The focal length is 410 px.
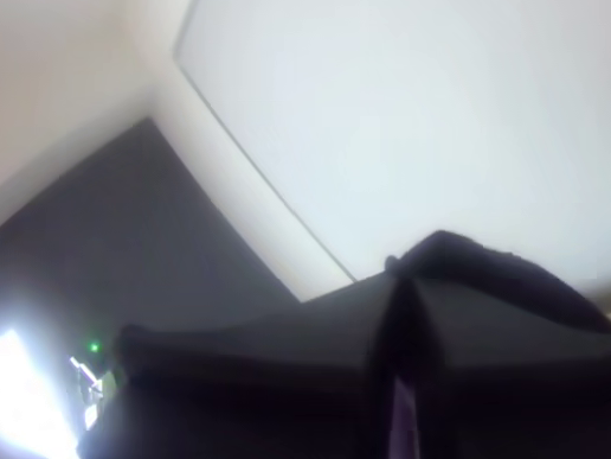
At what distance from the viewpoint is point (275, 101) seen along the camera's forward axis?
1.136 m

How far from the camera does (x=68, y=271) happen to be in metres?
1.566

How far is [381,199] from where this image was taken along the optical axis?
110.8 cm

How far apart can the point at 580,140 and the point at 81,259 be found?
183.4cm

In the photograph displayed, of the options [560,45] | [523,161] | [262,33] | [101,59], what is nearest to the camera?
[560,45]

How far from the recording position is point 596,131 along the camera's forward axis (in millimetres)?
577

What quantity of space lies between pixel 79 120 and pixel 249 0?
910 millimetres

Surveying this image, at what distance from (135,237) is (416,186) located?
4.316 ft

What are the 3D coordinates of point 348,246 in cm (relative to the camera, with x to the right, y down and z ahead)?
(14.5, 5.6, 138.0)

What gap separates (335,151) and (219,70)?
0.481 metres

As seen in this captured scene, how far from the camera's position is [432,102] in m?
0.791

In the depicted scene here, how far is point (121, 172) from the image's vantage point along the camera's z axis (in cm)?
175.7

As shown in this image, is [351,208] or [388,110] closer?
[388,110]

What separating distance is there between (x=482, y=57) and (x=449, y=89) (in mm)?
109

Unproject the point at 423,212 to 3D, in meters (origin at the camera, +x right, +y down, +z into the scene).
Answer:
(0.307, -0.041, 1.033)

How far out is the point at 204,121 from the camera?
1.492 metres

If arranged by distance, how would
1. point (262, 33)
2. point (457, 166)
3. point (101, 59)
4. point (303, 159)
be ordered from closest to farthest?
point (457, 166) → point (262, 33) → point (303, 159) → point (101, 59)

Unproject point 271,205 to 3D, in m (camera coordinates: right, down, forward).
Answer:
(-0.130, -0.088, 1.555)

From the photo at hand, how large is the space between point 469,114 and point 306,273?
3.755 ft

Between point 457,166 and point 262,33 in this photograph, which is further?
point 262,33

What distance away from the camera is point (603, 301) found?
2.642 feet

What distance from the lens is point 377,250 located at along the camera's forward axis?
4.231 ft

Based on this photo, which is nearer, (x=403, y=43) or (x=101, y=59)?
(x=403, y=43)
